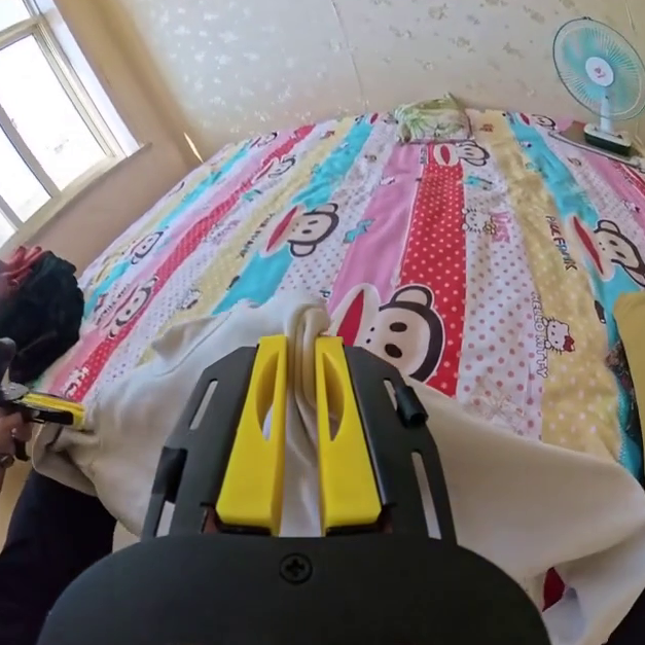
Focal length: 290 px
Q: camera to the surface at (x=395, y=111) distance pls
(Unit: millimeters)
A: Around 1062 mm.
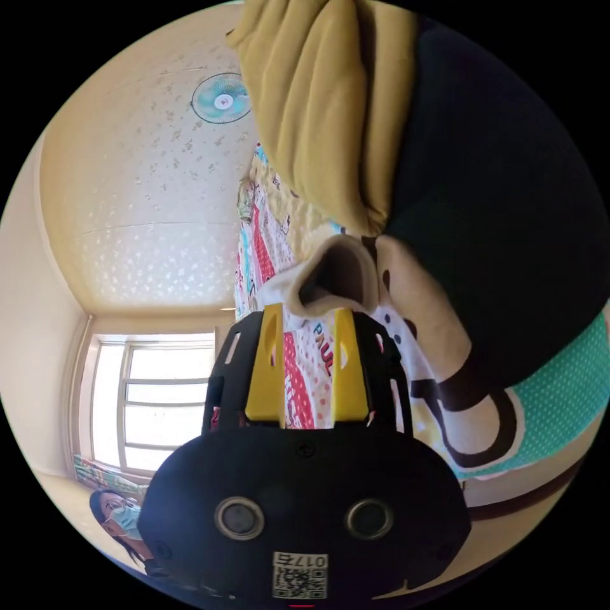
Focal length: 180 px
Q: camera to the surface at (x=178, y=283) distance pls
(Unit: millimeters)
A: Around 1693 mm.
